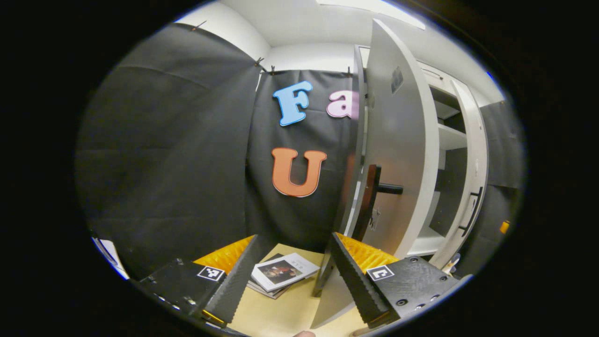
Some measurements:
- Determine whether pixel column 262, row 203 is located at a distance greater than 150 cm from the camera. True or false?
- False.
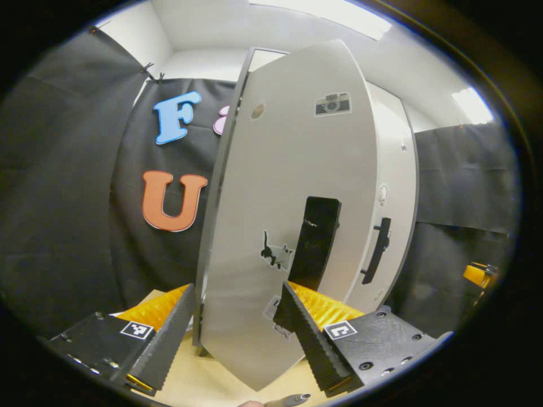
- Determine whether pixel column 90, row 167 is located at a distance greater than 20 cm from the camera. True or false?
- True.
